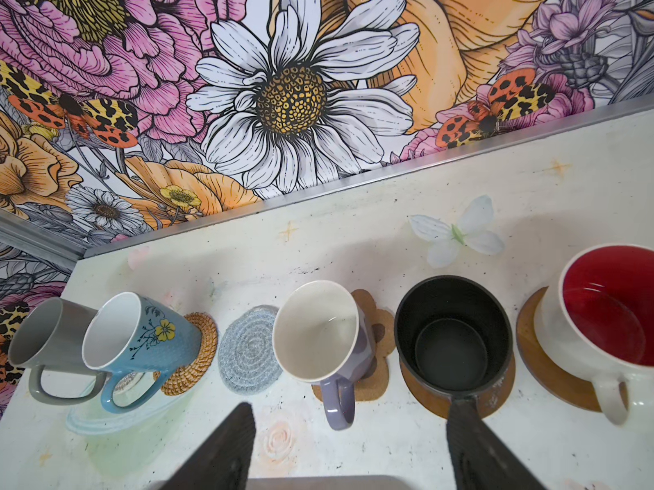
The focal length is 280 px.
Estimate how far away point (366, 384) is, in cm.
30.2
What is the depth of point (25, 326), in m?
0.356
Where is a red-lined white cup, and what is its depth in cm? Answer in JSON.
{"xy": [624, 321], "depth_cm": 24.1}
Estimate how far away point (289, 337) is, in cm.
28.3
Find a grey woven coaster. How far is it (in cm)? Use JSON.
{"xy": [250, 369], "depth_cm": 35.3}
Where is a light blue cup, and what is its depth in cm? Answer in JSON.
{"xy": [141, 336], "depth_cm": 30.4}
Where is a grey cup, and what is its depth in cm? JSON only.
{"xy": [64, 324], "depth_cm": 33.6}
